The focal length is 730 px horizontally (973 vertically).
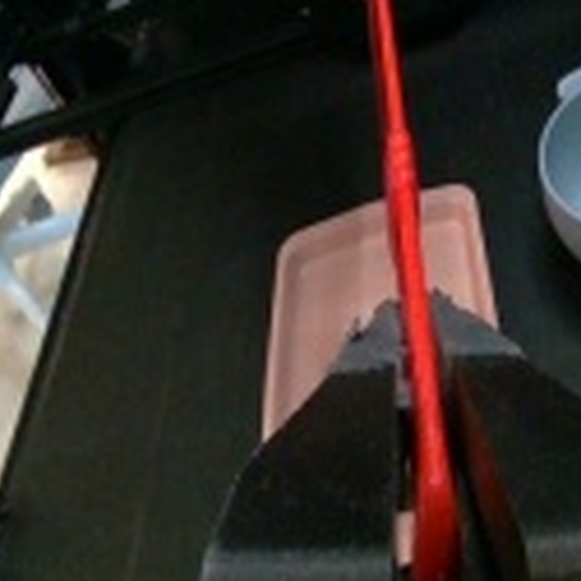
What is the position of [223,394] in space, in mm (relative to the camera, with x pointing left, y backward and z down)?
(43, -499, 52)

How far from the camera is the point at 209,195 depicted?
64.7cm

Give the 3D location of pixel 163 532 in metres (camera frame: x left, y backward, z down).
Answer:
(0.075, -0.456, 0.110)

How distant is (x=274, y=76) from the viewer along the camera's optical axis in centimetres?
73.5

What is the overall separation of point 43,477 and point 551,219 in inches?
14.41

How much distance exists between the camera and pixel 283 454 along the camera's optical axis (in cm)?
9.3

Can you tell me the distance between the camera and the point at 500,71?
598 mm

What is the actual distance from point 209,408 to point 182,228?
0.171 meters

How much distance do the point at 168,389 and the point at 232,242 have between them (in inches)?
4.49

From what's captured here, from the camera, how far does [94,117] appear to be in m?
0.808

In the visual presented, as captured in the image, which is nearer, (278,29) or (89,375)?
(89,375)

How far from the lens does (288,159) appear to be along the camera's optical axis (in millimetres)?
637

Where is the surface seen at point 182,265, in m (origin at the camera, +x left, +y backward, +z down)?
(0.085, -0.600, -0.016)

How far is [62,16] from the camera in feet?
3.338

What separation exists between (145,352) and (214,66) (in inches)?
11.52

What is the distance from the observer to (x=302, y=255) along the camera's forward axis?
21.26 inches

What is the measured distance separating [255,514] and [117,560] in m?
0.402

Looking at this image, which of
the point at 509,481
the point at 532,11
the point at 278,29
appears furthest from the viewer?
the point at 278,29

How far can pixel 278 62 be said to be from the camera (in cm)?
74.8

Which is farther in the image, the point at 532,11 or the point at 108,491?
the point at 532,11

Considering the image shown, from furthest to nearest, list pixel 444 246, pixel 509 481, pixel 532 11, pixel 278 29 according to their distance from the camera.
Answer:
pixel 278 29, pixel 532 11, pixel 444 246, pixel 509 481

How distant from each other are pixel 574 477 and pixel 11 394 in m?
2.055

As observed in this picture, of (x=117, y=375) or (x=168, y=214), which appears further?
(x=168, y=214)
